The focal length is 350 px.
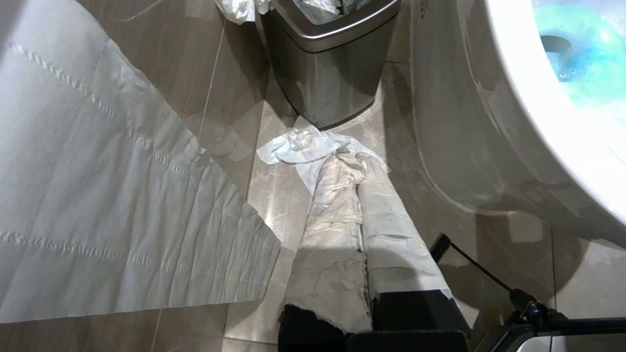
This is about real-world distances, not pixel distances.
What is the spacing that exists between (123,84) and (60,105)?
0.107 ft

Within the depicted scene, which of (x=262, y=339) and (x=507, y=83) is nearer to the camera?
(x=507, y=83)

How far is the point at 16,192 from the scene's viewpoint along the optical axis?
0.344ft

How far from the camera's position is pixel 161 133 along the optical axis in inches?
7.10

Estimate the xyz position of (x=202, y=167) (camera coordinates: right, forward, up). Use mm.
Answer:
(-74, 235, 5)

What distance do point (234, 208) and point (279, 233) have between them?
0.402 m

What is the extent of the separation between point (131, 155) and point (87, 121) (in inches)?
1.26

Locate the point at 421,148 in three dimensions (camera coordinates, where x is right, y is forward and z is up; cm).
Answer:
(23.2, 74.4, 5.8)

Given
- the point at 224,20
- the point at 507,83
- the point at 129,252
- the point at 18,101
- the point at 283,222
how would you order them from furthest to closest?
1. the point at 283,222
2. the point at 224,20
3. the point at 507,83
4. the point at 129,252
5. the point at 18,101

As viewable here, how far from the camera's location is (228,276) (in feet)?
1.100

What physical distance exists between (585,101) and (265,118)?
0.575 metres

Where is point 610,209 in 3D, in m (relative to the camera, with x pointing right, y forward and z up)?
(0.231, 0.263, -0.026)

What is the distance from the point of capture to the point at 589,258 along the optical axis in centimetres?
67.7

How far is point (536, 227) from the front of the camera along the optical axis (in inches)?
27.47

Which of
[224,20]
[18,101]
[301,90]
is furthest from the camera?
[301,90]

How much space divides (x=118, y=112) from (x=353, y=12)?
44.1cm

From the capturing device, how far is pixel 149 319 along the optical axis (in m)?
0.360

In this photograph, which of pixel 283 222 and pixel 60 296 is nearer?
pixel 60 296

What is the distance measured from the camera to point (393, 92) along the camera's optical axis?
31.30 inches

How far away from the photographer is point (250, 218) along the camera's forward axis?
1.250ft

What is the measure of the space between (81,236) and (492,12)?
13.56 inches

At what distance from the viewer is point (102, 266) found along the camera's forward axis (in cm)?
14.5

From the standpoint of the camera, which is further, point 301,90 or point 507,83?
point 301,90
